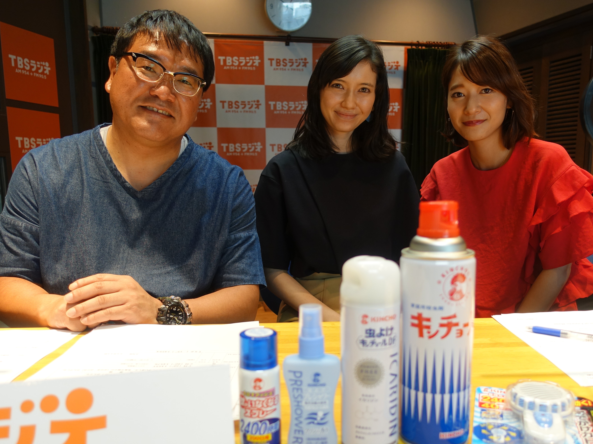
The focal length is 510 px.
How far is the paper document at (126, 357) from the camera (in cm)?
71.3
